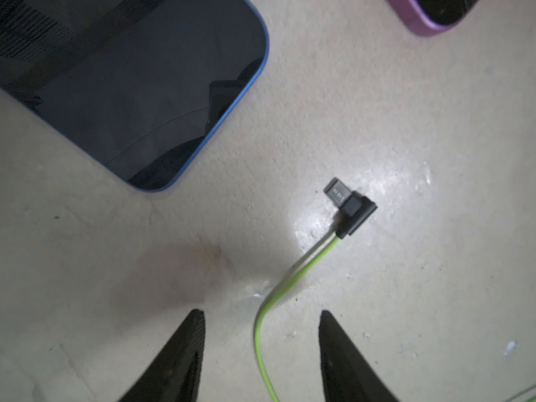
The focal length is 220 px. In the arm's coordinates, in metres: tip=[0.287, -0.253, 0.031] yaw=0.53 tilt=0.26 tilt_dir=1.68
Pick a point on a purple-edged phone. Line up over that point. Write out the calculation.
Purple-edged phone: pixel (428, 17)
Going straight down, the gripper lands at: (263, 303)
Error right in the image ≈ 0.058 m
Error up in the image ≈ 0.110 m
Image right, in the arm's axes = (cos(yaw), sin(yaw)) = (cos(0.53), sin(0.53)) = (0.863, 0.506)
Image up, in the arm's axes = (-sin(yaw), cos(yaw)) = (-0.506, 0.863)
Move = error right · image right + error up · image up = 0.058 · (0.863, 0.506) + 0.110 · (-0.506, 0.863) = (-0.006, 0.124) m
Target = tip + move = (0.287, -0.253) + (-0.006, 0.124) = (0.281, -0.129) m
Length of the move = √((-0.006)² + 0.124²) = 0.124 m
Already lined up (within 0.02 m)? 0.124 ≥ 0.02, so no
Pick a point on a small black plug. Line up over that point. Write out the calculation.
Small black plug: pixel (357, 207)
Going straight down, the gripper lands at: (263, 303)
Error right in the image ≈ 0.041 m
Error up in the image ≈ 0.043 m
Image right, in the arm's axes = (cos(yaw), sin(yaw)) = (cos(0.53), sin(0.53)) = (0.863, 0.506)
Image up, in the arm's axes = (-sin(yaw), cos(yaw)) = (-0.506, 0.863)
Move = error right · image right + error up · image up = 0.041 · (0.863, 0.506) + 0.043 · (-0.506, 0.863) = (0.014, 0.058) m
Target = tip + move = (0.287, -0.253) + (0.014, 0.058) = (0.301, -0.195) m
Length of the move = √(0.014² + 0.058²) = 0.060 m
Already lined up (within 0.02 m)? 0.060 ≥ 0.02, so no
